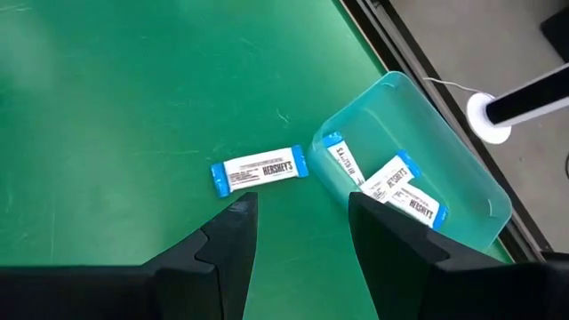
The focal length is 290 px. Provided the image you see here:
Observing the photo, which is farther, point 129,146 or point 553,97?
point 553,97

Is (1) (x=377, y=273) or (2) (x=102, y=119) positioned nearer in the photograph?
(1) (x=377, y=273)

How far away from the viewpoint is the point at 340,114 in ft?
0.895

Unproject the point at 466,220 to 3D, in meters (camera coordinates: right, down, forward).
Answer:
(0.198, 0.066, 0.311)

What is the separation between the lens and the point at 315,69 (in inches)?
13.62

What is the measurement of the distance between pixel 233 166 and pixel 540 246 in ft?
6.150

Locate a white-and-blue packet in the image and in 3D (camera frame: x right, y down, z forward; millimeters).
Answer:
(260, 170), at (-23, 10, 284)

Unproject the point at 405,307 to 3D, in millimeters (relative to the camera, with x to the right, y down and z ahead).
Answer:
(30, 36, 70)

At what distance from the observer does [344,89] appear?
349 mm

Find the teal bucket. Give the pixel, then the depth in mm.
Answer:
[418,160], 338 mm

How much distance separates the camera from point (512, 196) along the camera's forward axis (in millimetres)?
1521

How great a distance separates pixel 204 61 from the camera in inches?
12.25

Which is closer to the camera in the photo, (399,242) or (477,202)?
(399,242)

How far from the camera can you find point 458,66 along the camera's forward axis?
1.666 meters

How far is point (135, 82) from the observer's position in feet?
0.936

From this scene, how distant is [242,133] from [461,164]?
0.233 meters

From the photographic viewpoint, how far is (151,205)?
25.9 centimetres

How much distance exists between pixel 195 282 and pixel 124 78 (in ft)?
0.967

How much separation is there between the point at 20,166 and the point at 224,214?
25.8 centimetres
